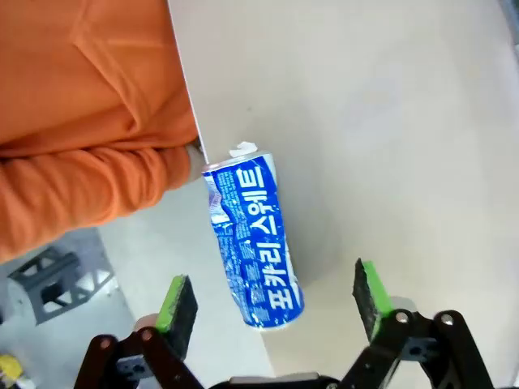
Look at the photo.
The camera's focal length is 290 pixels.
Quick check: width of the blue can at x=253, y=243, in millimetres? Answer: 49 millimetres
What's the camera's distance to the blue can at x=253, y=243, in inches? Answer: 7.9 inches
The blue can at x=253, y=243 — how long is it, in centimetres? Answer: 14.0 centimetres
